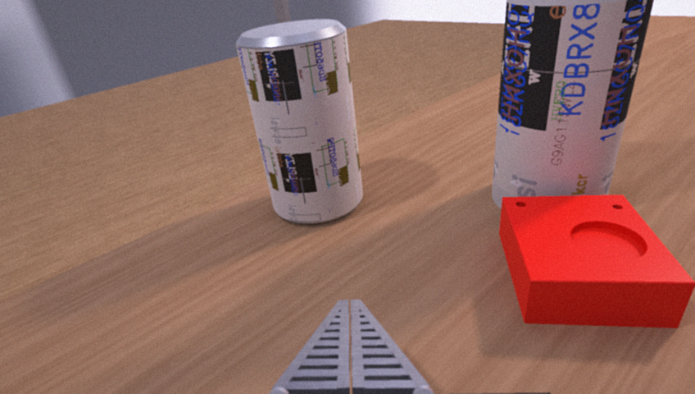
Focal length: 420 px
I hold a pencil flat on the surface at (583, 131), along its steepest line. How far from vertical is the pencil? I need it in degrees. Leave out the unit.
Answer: 0
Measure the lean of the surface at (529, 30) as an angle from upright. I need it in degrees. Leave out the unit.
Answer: 0
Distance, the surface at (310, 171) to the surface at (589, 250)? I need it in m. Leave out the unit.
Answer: 0.157
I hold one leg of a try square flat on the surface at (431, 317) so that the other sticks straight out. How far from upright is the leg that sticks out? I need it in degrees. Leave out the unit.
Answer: 0
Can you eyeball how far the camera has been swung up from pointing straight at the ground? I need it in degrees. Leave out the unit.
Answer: 60
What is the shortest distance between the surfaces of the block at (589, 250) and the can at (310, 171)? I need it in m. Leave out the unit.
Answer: 0.094
